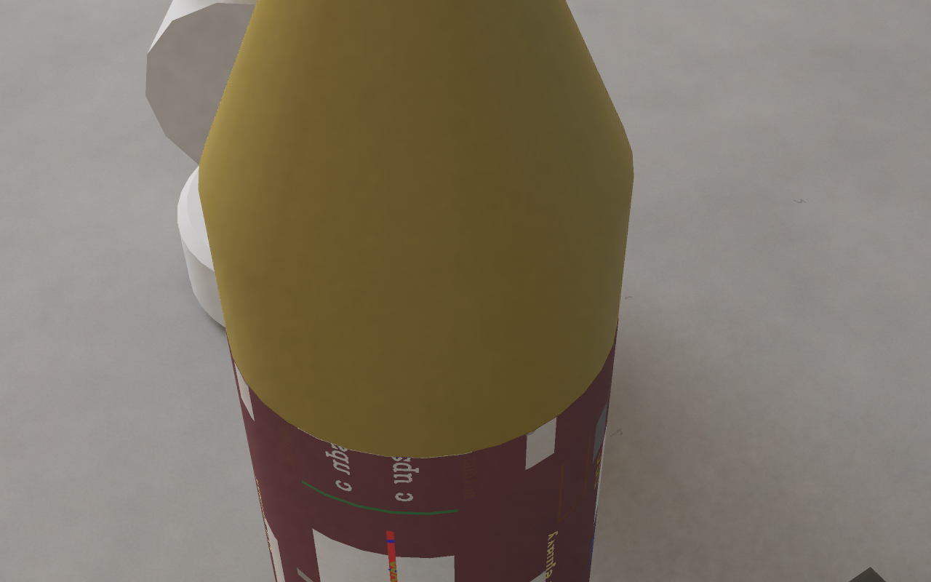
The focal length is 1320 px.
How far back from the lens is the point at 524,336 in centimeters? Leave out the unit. 21.5
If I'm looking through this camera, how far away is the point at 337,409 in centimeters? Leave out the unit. 22.4
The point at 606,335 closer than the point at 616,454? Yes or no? yes
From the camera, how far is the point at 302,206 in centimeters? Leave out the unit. 20.2
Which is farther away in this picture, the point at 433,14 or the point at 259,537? point at 259,537
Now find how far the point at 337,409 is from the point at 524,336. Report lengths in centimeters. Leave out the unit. 3.5
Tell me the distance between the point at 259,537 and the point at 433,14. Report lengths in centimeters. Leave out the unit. 24.5
